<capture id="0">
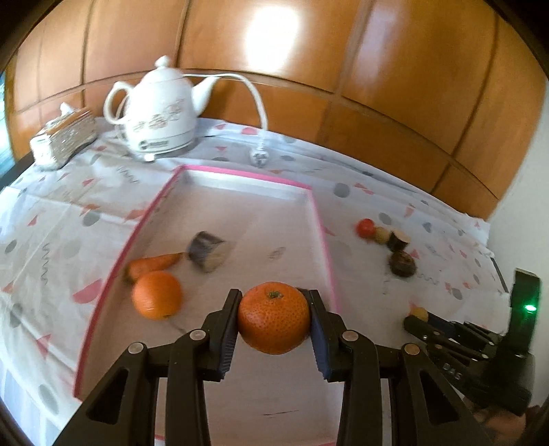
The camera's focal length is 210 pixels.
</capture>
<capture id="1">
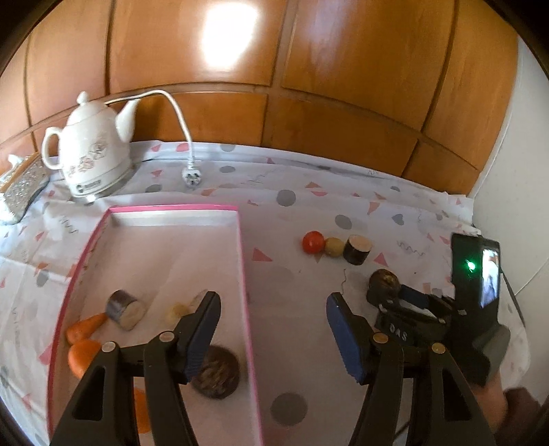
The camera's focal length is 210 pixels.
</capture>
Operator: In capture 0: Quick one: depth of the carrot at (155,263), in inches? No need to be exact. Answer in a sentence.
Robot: The distance from the camera to the carrot at (155,263) comes out to 6 inches.
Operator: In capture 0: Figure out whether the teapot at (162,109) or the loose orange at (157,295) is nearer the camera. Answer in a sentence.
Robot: Comparing how far the loose orange at (157,295) and the teapot at (162,109) are from the camera, the nearer is the loose orange.
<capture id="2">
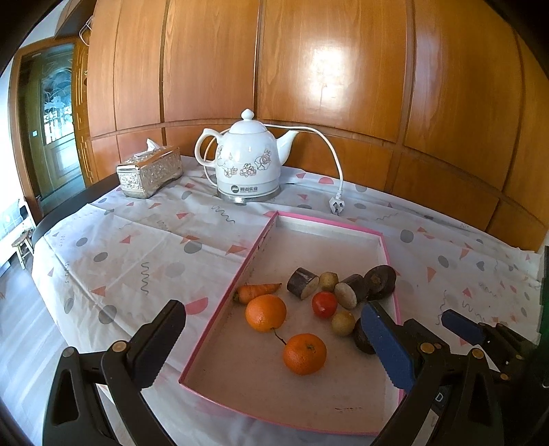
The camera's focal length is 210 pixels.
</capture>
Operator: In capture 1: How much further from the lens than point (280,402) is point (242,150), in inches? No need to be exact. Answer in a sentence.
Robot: Along the viewing axis, point (242,150) lies beyond point (280,402) by 10 inches.
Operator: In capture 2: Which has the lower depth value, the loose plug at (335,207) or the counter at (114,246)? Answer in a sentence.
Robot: Between the loose plug at (335,207) and the counter at (114,246), the one that comes first in depth is the counter.
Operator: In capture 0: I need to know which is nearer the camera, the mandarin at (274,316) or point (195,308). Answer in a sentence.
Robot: Out of the mandarin at (274,316) and point (195,308), closest to the camera is the mandarin at (274,316).
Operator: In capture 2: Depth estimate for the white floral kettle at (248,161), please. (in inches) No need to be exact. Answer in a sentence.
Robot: The white floral kettle at (248,161) is at a depth of 15 inches.
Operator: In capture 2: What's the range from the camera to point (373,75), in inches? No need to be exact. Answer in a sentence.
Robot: Looking through the camera, point (373,75) is about 13 inches away.
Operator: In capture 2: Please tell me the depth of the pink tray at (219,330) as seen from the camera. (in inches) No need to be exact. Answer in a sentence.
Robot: Along the camera's viewing axis, the pink tray at (219,330) is 8 inches out.
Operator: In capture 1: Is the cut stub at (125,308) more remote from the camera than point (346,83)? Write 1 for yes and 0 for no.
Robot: 0
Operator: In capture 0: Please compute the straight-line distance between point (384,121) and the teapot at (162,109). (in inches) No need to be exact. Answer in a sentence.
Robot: In the real scene, point (384,121) and the teapot at (162,109) are separated by 19 inches, point to point.
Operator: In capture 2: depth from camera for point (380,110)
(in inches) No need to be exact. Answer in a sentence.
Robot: The z-distance from the camera to point (380,110) is 15 inches.
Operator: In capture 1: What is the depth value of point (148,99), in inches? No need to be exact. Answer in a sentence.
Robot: Point (148,99) lies at roughly 12 inches from the camera.
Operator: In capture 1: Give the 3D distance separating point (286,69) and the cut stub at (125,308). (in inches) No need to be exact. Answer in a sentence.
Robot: From point (286,69) to the cut stub at (125,308) it is 17 inches.
